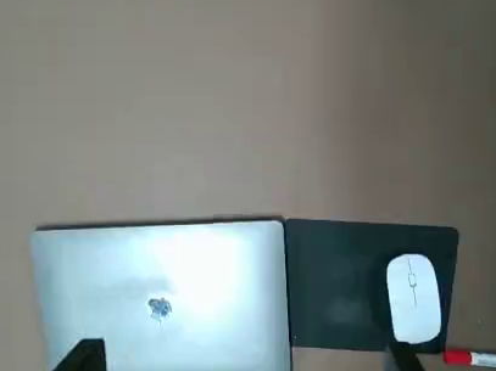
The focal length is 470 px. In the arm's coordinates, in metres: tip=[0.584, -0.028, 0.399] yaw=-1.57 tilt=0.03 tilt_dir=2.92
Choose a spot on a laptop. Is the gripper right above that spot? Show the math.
Laptop: at (163, 304)
Spot straight below the gripper: (274, 182)
Error right in the image ≈ -0.135 m
Error up in the image ≈ -0.147 m
Image right, in the arm's axes = (cos(yaw), sin(yaw)) = (cos(-1.57), sin(-1.57)) = (0.001, -1.000)
Image up, in the arm's axes = (-sin(yaw), cos(yaw)) = (1.000, 0.001)
Move = error right × image right + error up × image up = -0.135 × (0.001, -1.000) + (-0.147) × (1.000, 0.001) = (-0.147, 0.135) m
Goal = tip + move = (0.584, -0.028) + (-0.147, 0.135) = (0.437, 0.107) m
Distance to move = √((-0.147)² + 0.135²) = 0.200 m
Lined up (within 0.02 m)? 0.200 ≥ 0.02, so no
